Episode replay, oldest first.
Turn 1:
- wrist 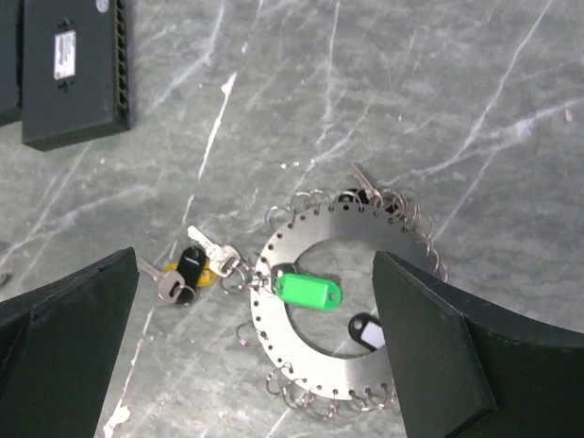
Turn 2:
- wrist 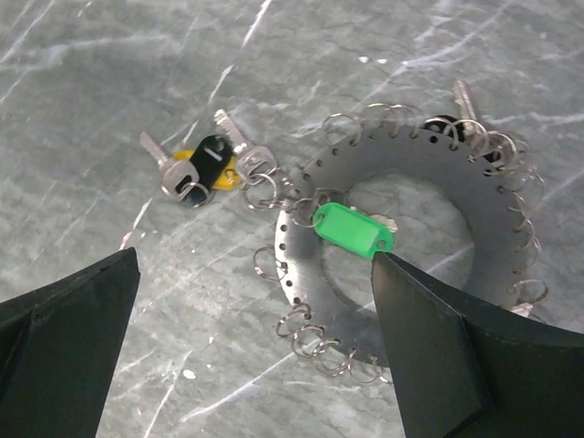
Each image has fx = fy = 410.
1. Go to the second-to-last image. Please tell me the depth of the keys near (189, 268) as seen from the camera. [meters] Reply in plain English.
The keys near (189, 268) is at a depth of 0.330 m.
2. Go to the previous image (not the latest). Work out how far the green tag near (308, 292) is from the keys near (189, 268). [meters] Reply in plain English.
The green tag near (308, 292) and the keys near (189, 268) are 0.099 m apart.
